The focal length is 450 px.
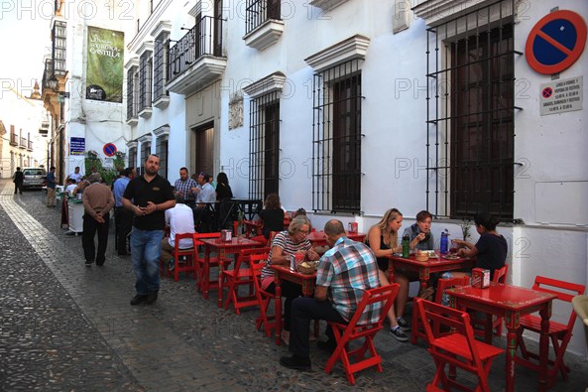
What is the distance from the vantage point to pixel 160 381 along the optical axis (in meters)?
3.48

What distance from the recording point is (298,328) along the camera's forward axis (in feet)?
12.4

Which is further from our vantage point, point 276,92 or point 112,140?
point 112,140

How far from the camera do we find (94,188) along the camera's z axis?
795 cm

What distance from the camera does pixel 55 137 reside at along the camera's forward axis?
3416 cm

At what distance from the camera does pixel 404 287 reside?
200 inches

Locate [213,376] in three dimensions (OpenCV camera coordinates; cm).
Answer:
(-64, 144, 361)

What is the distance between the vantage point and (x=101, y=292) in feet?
20.1

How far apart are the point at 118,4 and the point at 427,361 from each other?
79.9 feet

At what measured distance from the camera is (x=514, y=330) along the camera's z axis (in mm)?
3188

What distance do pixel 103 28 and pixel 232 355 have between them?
23.0 m

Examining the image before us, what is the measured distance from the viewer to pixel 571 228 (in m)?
4.45

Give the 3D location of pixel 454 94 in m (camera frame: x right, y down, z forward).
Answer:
(2.09, -1.31, 5.88)

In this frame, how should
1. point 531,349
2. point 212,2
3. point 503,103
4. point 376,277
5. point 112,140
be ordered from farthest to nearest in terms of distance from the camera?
point 112,140, point 212,2, point 503,103, point 531,349, point 376,277

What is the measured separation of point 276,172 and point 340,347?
21.4ft

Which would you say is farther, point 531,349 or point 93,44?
point 93,44

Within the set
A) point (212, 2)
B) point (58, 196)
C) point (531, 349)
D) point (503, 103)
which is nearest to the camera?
point (531, 349)

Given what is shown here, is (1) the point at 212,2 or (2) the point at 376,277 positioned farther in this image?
(1) the point at 212,2

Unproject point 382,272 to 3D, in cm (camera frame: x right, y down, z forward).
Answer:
(102, 89, 525)

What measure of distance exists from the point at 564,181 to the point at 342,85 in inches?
166

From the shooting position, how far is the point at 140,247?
5.67 meters

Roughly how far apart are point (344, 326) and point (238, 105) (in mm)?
8244

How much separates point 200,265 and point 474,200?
12.7ft
